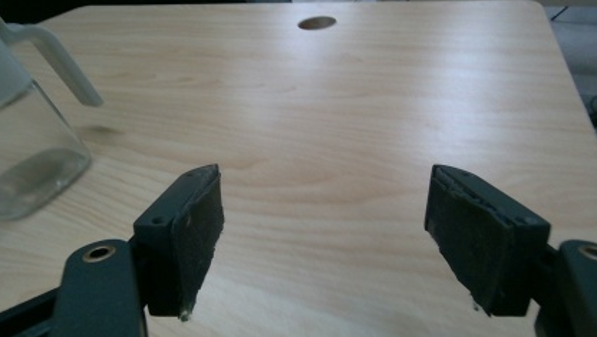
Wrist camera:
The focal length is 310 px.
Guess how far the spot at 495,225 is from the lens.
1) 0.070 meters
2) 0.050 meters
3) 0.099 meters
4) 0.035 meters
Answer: 1) 0.070 meters
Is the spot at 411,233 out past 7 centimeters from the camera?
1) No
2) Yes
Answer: 2) Yes
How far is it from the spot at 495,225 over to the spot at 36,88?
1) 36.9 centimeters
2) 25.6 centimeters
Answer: 2) 25.6 centimeters
